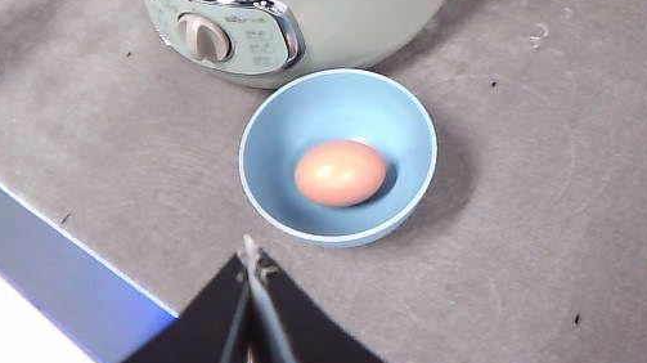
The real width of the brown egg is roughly 5.8 cm.
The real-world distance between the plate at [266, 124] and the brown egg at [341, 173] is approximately 5.9 cm.
